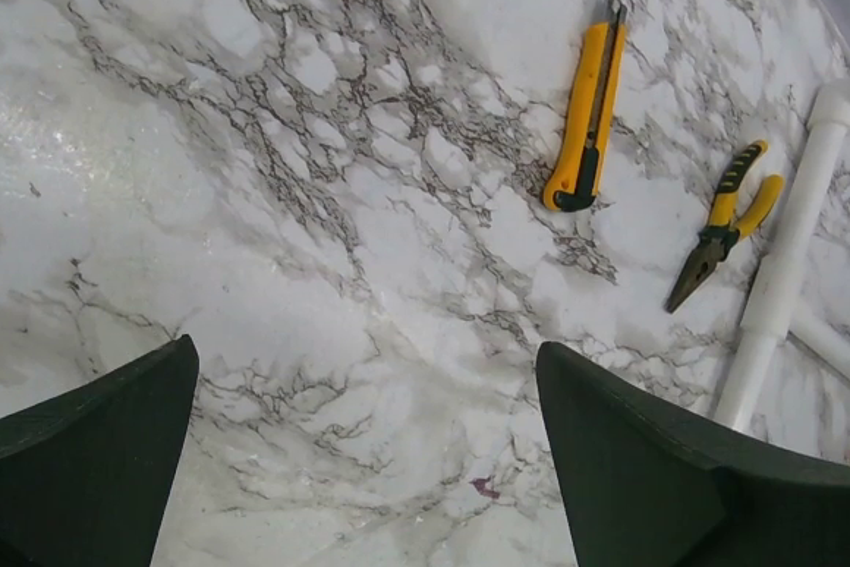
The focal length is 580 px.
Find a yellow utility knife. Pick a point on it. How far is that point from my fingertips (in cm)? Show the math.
Where the fingertips would meet: at (365, 354), depth ≈ 14.9 cm
Yellow utility knife: at (570, 189), depth ≈ 35.7 cm
Ahead = object depth − fingertip depth = 35.7 − 14.9 = 20.8 cm
Right of the fingertips ≈ 11.8 cm
Down from the fingertips ≈ -7.6 cm
Total distance = √(ahead² + right² + down²) = √(20.8² + 11.8² + (-7.6)²) = 25.1 cm
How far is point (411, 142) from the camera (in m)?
0.32
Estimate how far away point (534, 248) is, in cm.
36.9
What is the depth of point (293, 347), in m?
0.30
